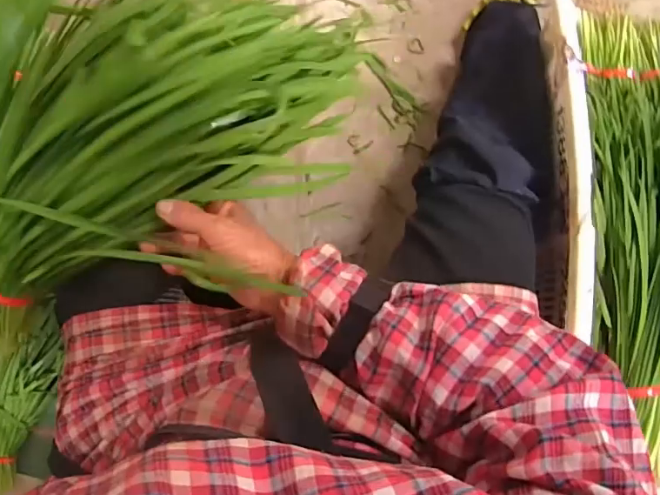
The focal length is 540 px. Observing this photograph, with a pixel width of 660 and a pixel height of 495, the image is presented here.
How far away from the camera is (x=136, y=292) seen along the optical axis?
0.446 metres

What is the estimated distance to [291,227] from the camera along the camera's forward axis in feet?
2.887

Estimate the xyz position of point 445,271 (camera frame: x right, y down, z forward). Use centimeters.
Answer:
(11.9, 2.8, 54.3)

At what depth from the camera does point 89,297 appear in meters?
0.456

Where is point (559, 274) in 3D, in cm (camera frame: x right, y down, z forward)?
(28.3, 4.4, 61.2)

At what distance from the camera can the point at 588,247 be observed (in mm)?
521

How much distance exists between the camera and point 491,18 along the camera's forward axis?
762mm

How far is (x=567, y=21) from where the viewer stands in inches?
22.05

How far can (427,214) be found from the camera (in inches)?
23.26

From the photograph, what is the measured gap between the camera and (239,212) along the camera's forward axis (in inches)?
16.23

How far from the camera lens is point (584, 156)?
1.759 feet

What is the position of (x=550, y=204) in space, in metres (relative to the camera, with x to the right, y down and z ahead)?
(0.280, -0.041, 0.633)
